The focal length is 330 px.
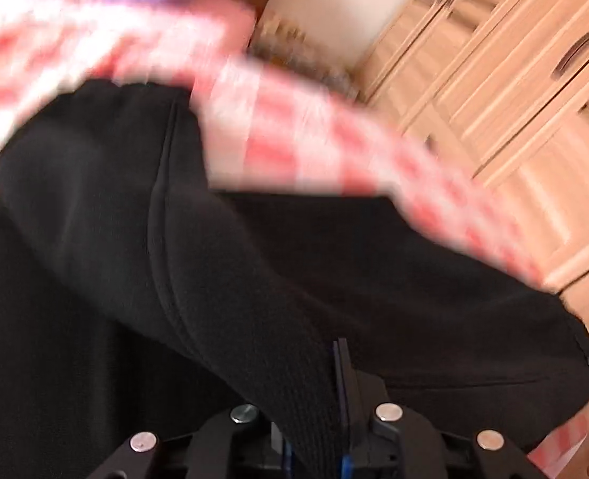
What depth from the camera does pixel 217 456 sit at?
59 millimetres

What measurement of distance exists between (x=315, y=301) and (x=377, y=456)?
13.9 centimetres

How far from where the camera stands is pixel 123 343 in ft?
0.467

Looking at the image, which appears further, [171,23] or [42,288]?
[171,23]

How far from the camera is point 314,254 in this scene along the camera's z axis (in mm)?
230

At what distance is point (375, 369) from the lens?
7.36 inches

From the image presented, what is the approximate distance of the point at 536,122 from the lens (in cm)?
63.3

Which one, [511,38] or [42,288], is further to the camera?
[511,38]

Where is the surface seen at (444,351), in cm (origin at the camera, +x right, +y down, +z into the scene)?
(11.7, 8.6, 22.7)

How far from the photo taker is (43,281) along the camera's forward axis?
140 millimetres

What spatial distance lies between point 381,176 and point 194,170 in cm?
28.8

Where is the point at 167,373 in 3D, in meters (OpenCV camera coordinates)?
(-0.064, 0.064, 0.143)

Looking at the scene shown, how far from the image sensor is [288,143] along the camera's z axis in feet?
1.231

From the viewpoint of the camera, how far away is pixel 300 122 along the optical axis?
42.1 cm

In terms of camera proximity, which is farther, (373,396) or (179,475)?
(373,396)

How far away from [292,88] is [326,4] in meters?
1.392

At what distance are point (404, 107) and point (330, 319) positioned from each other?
1.229 m

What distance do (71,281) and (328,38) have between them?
1.853m

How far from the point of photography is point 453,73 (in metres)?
0.961

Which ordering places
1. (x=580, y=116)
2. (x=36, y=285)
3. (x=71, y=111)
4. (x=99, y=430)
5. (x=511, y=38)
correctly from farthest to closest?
1. (x=511, y=38)
2. (x=580, y=116)
3. (x=71, y=111)
4. (x=36, y=285)
5. (x=99, y=430)

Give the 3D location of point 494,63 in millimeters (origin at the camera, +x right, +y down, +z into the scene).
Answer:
(607, -574, 783)

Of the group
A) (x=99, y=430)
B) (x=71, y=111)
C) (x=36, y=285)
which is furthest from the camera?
(x=71, y=111)

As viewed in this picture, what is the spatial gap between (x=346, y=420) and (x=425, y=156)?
0.586 m
